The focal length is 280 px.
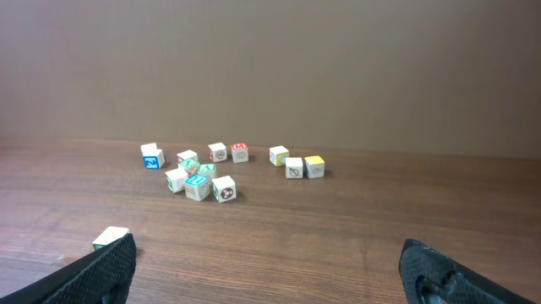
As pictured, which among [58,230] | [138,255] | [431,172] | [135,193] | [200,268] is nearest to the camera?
[200,268]

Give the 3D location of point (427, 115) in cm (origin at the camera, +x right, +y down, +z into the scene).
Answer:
(33.2, -7.5, 56.7)

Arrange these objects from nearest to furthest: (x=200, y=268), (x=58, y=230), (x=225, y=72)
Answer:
(x=200, y=268)
(x=58, y=230)
(x=225, y=72)

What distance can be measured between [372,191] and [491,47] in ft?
1.15

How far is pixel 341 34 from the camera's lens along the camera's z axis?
1.731 feet

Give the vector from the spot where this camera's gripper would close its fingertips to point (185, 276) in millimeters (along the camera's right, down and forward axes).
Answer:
(-95, 110, 220)

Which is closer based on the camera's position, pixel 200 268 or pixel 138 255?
pixel 200 268

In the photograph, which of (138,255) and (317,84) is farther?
(317,84)

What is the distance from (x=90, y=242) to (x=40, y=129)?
55.2 cm

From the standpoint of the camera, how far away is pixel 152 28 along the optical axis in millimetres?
577

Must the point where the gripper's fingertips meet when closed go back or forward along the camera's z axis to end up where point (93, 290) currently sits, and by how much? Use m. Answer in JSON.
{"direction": "back", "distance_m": 0.022}

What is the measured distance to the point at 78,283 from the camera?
2.64 inches

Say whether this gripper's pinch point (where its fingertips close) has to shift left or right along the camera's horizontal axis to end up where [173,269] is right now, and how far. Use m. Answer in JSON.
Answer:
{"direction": "left", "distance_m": 0.112}

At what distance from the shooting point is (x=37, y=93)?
0.69 m

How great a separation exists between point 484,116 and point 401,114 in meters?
0.16

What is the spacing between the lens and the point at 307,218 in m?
0.41

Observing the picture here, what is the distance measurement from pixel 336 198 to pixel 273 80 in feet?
0.93

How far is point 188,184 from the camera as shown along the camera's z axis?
0.45m

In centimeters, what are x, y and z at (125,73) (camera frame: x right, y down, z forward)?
(-32.8, -17.9, 62.9)

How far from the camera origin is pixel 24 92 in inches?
27.21

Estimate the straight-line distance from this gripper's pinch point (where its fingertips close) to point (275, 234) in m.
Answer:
0.29

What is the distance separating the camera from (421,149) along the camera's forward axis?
0.60 meters

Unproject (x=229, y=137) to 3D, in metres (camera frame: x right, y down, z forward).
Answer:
(-0.091, -0.034, 0.656)

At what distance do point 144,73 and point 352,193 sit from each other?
0.52m

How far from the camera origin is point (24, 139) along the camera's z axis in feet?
2.38

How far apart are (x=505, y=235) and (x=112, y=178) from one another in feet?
2.11

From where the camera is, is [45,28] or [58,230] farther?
[45,28]
